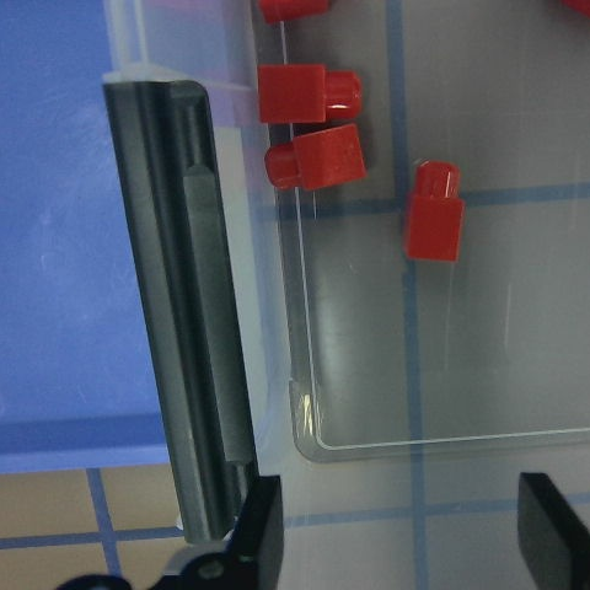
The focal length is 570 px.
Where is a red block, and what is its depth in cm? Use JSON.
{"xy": [434, 214], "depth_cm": 33.5}
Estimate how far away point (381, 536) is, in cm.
44.2
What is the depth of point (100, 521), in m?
0.433
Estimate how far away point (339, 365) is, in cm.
40.2
